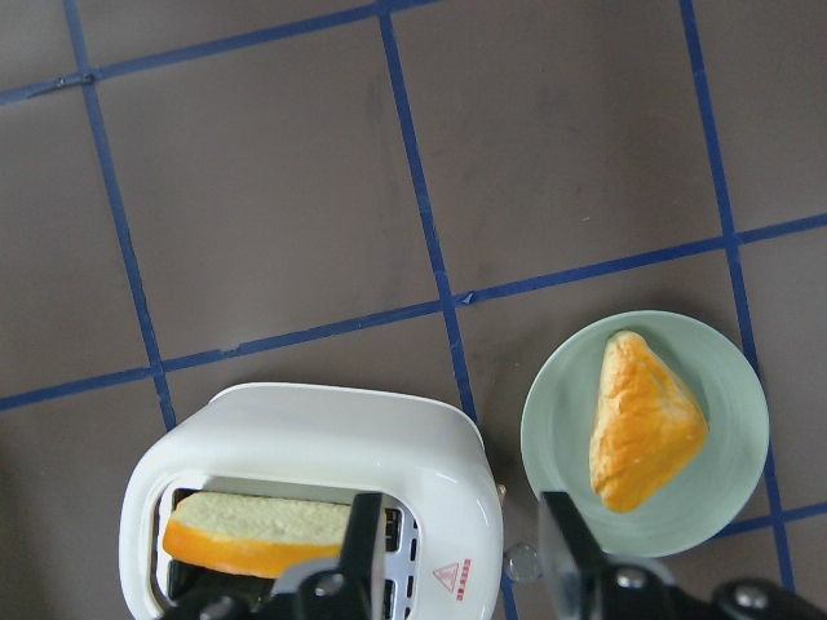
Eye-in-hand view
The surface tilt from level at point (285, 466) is 28 degrees.
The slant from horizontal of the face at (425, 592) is 7 degrees.
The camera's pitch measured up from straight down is 5 degrees.
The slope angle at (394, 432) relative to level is 89 degrees.
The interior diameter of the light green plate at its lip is 19.3 cm.
